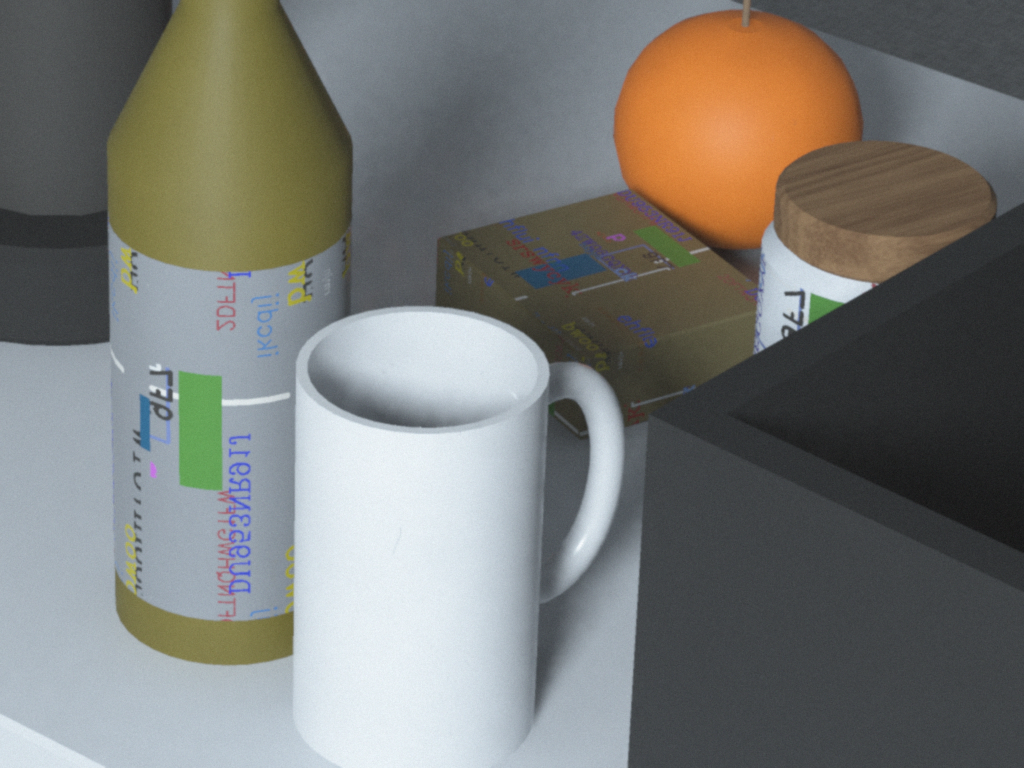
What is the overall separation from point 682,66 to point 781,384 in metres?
0.295

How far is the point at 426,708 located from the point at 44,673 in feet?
0.388

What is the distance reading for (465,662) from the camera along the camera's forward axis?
1.065 meters

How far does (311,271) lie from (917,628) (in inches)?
7.85

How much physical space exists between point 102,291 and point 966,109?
0.349 m

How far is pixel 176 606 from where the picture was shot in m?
1.119

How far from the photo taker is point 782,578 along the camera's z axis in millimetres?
1005

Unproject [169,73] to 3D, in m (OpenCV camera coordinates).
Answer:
(-0.090, -0.081, 1.055)

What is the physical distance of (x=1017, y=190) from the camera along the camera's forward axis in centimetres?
139.1

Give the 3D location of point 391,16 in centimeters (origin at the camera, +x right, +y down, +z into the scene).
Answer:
(-4.5, -13.6, 149.4)

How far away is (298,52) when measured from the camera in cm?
106.2

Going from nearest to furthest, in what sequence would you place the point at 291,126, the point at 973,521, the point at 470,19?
the point at 291,126, the point at 973,521, the point at 470,19

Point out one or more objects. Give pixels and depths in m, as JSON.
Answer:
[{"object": "mug", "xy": [431, 533], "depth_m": 1.042}]

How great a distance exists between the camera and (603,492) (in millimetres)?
1115

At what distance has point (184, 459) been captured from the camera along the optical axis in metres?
1.094

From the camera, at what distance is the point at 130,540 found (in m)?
1.121

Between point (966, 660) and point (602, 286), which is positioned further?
point (602, 286)

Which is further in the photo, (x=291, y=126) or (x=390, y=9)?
(x=390, y=9)
